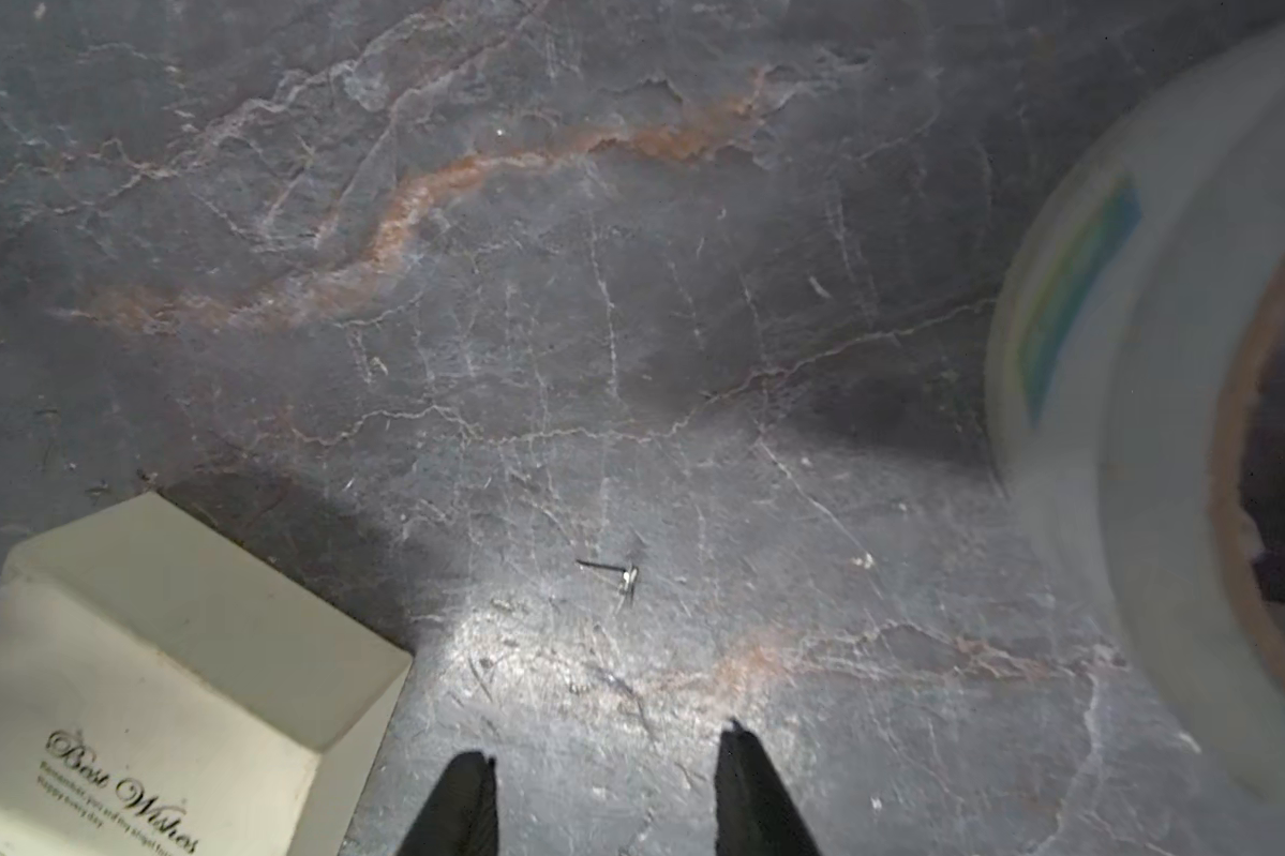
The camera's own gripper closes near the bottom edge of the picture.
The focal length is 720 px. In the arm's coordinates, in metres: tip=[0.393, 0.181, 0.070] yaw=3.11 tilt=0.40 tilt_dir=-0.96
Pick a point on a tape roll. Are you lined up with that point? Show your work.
Tape roll: at (1139, 445)
Spot straight below the gripper: (668, 615)
Gap right in the image ≈ 0.062 m
Gap up in the image ≈ 0.047 m
Image right, in the arm's axes = (cos(yaw), sin(yaw)) = (cos(3.11), sin(3.11)) = (-1.000, 0.032)
Image up, in the arm's axes = (-sin(yaw), cos(yaw)) = (-0.032, -1.000)
Move = gap right · image right + gap up · image up = 0.062 · (-1.000, 0.032) + 0.047 · (-0.032, -1.000) = (-0.064, -0.045) m
New position = tip + move = (0.393, 0.181) + (-0.064, -0.045) = (0.329, 0.136) m
Length of the move = √((-0.064)² + (-0.045)²) = 0.078 m
Lined up (within 0.02 m)? 0.078 ≥ 0.02, so no
